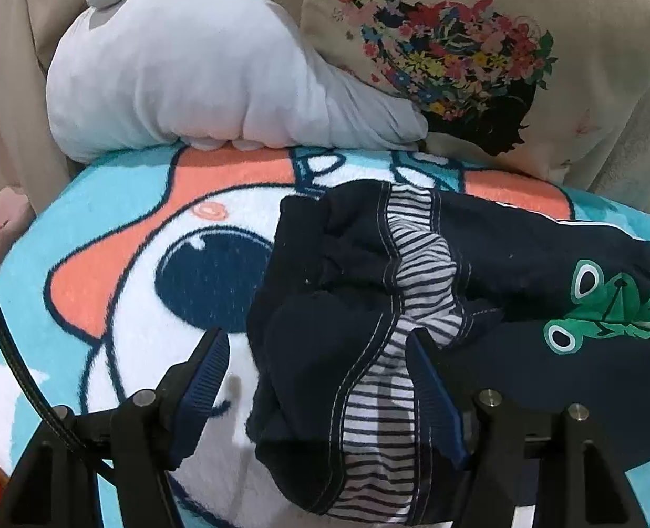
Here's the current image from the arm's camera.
Operator: How far away does the grey plush at pixel [194, 73] sit from the point where this was shot? Measure in mm.
Robot: ~226 millimetres
Operator: Range to the floral pillow at pixel [478, 31]? Measure in mm.
Robot: ~169 millimetres
Operator: How far from the striped waistband at pixel [394, 367] is the floral pillow at pixel [478, 31]? Measure in mm.
Robot: ~231 millimetres
